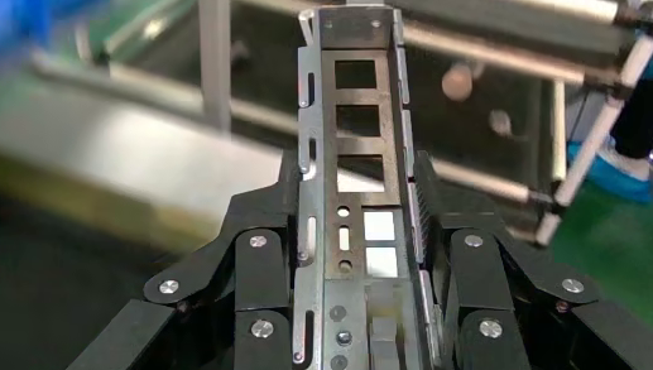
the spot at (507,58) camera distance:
90.8 centimetres.
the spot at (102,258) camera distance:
47.2 centimetres.
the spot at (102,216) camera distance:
50.2 centimetres.
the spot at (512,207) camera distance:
113.3 centimetres.
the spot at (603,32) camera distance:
86.3 centimetres.
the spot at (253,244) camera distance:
11.9 centimetres.
